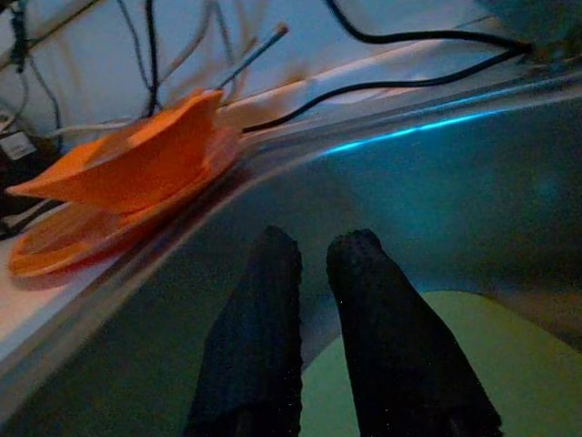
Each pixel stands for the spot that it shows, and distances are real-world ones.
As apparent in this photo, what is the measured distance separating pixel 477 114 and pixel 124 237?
9.92 inches

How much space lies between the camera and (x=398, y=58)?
32.5 cm

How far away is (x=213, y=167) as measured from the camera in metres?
0.313

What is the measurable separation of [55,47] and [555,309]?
633mm

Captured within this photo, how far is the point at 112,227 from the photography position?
295 millimetres

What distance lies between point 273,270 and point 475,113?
0.223m

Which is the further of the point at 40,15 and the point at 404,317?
the point at 40,15

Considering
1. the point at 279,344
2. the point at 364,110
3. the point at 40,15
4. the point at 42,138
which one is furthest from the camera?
the point at 42,138

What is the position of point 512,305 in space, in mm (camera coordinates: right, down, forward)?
(176, 72, 283)

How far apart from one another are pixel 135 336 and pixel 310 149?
0.628ft

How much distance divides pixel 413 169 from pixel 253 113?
0.699 feet

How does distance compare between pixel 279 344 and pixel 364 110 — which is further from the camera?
pixel 364 110

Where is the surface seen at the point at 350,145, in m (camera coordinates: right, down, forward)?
(0.048, -0.054, 0.288)

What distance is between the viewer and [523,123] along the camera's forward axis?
232 millimetres

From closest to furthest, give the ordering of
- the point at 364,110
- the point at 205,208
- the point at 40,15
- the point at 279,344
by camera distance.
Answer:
the point at 279,344
the point at 205,208
the point at 364,110
the point at 40,15

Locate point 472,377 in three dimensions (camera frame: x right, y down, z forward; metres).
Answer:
(0.031, 0.028, 0.061)

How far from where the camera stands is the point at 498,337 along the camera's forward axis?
26.6 centimetres

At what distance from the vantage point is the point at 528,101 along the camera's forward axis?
230mm

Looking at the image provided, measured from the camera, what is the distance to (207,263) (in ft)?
0.859

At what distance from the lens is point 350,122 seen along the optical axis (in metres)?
0.312

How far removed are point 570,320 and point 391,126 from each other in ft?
0.627

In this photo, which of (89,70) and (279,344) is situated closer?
(279,344)

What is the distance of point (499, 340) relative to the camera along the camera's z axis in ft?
0.870
